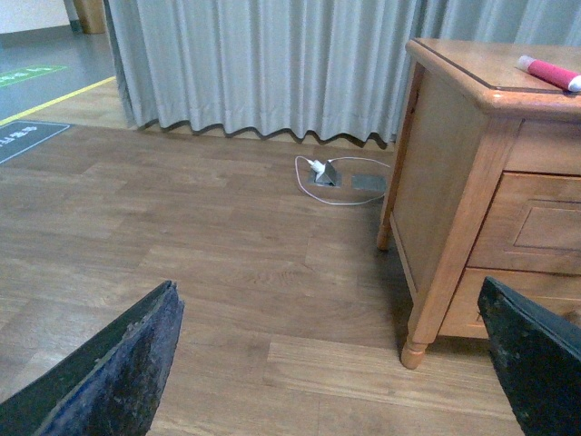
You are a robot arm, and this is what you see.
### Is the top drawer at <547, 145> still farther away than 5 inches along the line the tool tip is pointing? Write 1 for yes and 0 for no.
1

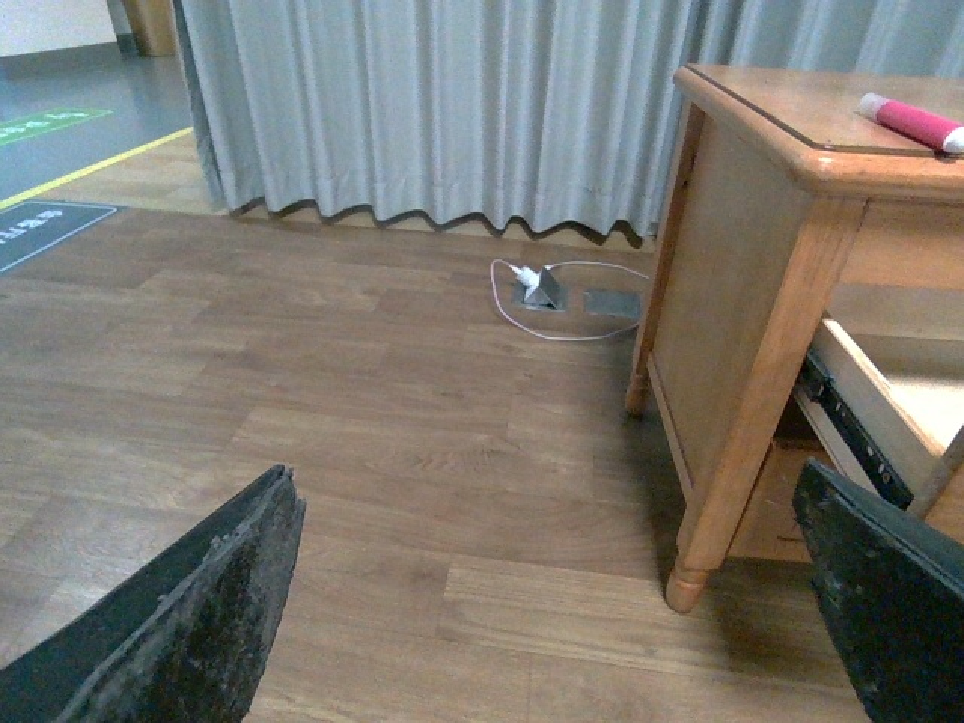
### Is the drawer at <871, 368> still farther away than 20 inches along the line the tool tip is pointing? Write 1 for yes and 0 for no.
0

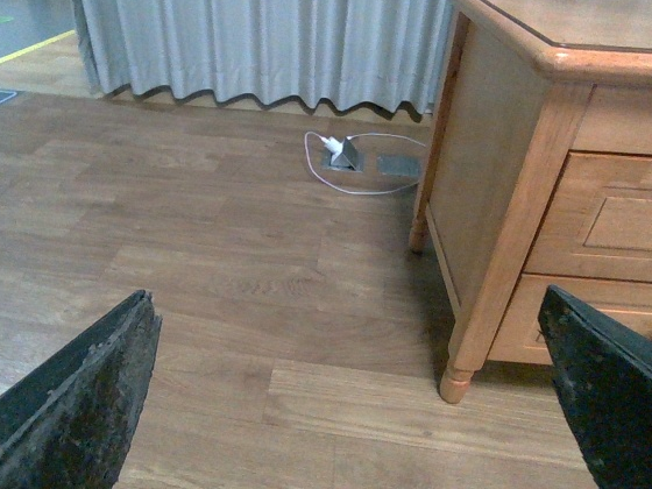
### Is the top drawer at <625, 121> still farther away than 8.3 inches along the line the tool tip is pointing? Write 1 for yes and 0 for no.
1

